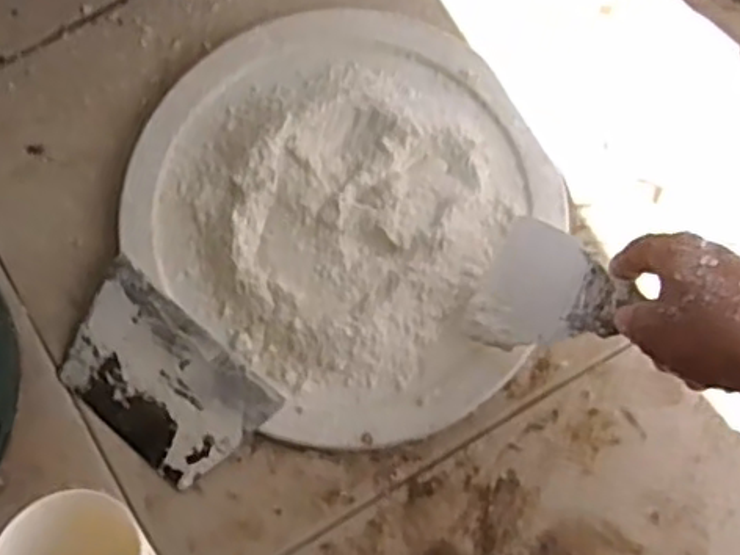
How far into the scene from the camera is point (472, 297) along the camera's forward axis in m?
0.597

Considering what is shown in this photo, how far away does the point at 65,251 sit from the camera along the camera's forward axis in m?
0.619

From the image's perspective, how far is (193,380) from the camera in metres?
0.583

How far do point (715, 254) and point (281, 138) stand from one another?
0.293m

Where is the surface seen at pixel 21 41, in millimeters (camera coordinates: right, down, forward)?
(-259, -175, 651)

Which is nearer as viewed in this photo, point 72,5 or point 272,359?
point 272,359

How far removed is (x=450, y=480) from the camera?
59.4cm

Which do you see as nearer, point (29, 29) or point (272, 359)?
point (272, 359)

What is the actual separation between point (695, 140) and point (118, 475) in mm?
471

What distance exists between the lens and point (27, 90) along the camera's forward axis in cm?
64.4

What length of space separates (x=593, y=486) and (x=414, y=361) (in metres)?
0.149

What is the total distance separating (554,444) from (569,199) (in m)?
0.171

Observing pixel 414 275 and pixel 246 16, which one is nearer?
pixel 414 275

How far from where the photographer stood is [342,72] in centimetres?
63.1

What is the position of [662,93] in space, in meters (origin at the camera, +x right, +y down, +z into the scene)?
(0.213, -0.134, 0.642)

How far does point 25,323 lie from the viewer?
1.994 feet

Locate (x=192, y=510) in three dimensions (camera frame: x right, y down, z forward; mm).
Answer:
(-118, 155, 584)

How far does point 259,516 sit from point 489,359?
0.186 m

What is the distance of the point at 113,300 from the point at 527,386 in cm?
28.8

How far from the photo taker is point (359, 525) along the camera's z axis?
1.924 ft

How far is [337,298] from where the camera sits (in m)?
0.581
